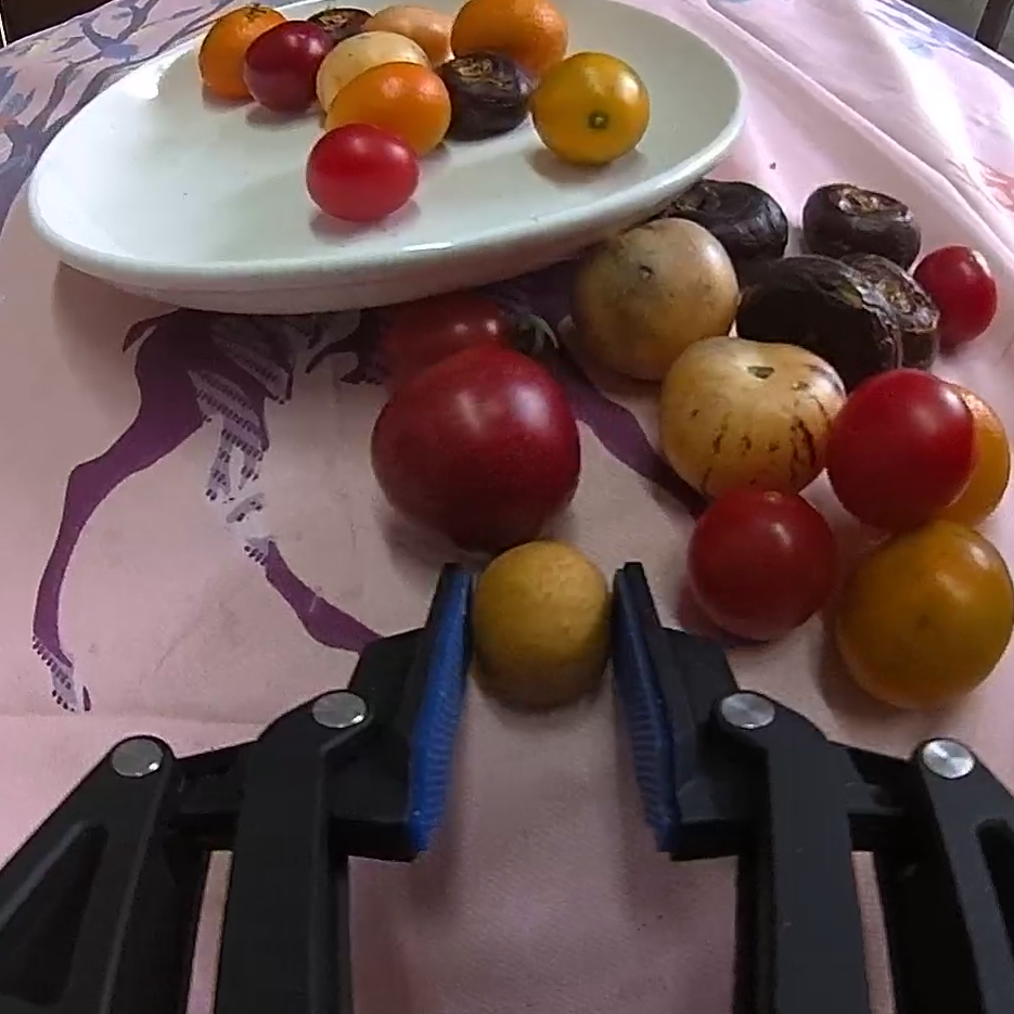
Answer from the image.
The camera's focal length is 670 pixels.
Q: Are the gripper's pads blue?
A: Yes, they are blue.
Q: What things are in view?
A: Gripper, plate, patterned tablecloth, small round fruits, dark wrinkled items
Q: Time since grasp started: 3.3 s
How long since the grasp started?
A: 3.3 s
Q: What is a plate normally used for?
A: It is normally used for holding and serving food.
Q: Tell me how wide the big red tomato at <475, 444> is.
A: 4.0 cm
Q: Which is nearer to us in this shot, the big red tomato at <475, 444> or the white oval plate at <169, 217>?
A: The big red tomato
